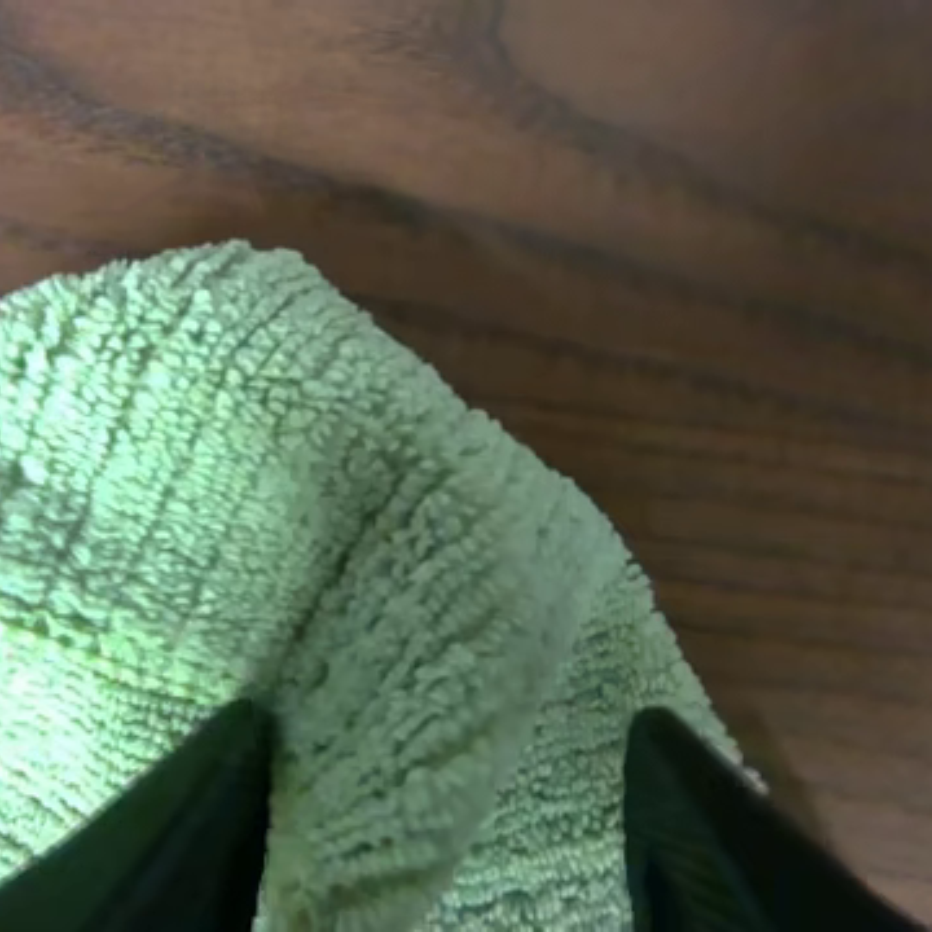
alignment offset from the tool axis to the green cloth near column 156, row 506: 33 millimetres to the left and 26 millimetres up
remaining stroke from the gripper tips to the green cloth: 14 millimetres
